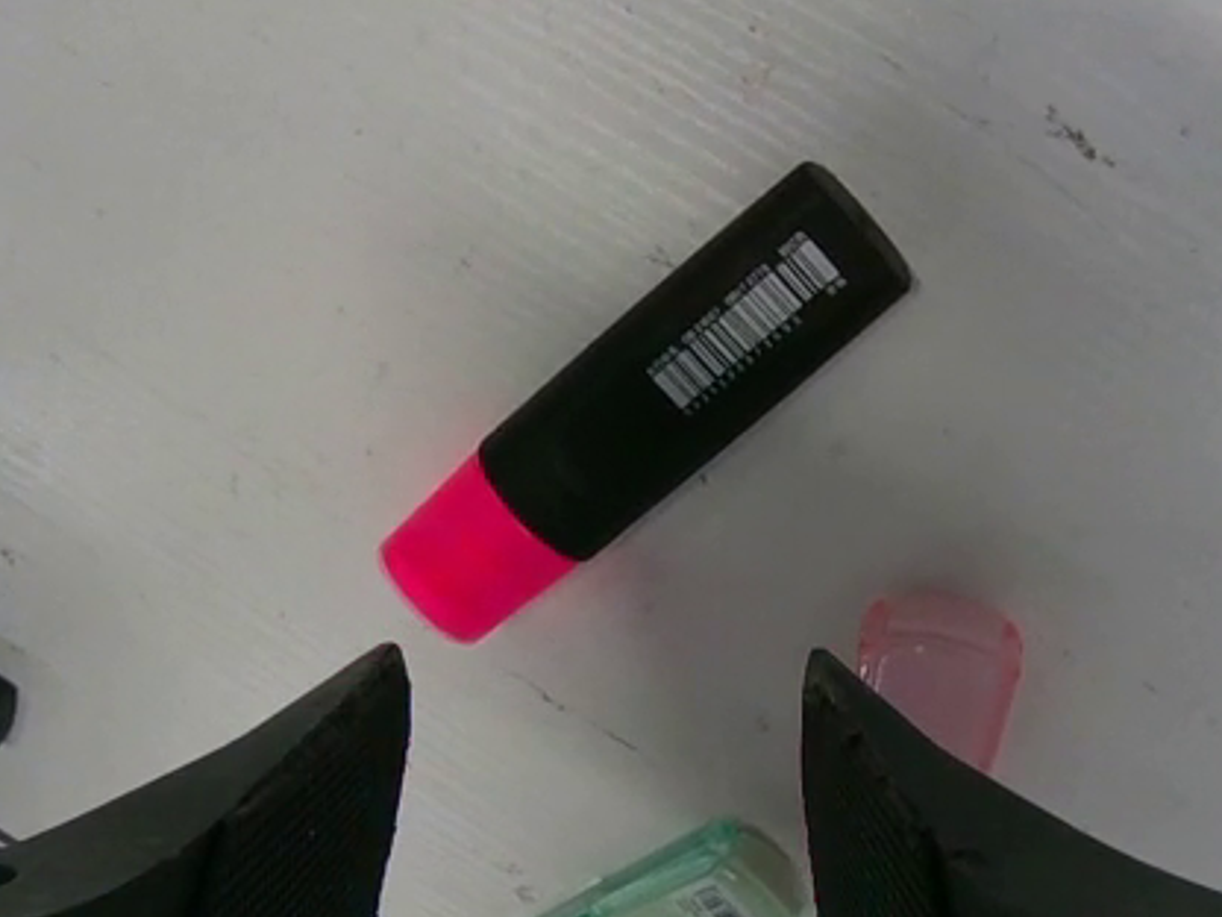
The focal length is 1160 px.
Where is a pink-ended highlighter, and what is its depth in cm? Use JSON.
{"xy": [803, 268], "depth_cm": 16.3}
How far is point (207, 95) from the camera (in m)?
0.191
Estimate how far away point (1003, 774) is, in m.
0.209
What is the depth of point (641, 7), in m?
0.164
